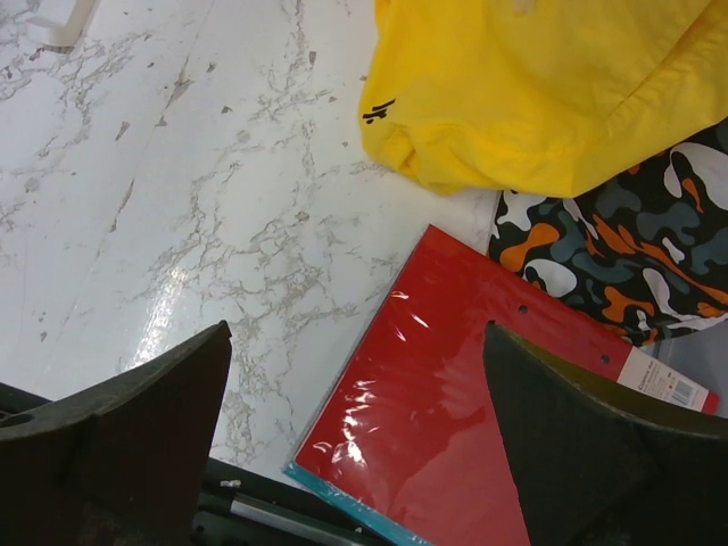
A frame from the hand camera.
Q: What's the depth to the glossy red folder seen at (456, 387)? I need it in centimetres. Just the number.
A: 38.2
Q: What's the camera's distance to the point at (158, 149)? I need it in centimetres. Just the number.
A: 41.4
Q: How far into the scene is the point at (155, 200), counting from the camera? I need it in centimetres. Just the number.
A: 40.8
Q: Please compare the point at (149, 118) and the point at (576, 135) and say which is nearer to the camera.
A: point at (576, 135)
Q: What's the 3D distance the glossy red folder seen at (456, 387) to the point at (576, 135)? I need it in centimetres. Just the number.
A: 21.8
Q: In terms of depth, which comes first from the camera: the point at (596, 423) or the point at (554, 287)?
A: point at (596, 423)
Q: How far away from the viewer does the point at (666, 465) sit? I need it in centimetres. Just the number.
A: 6.1
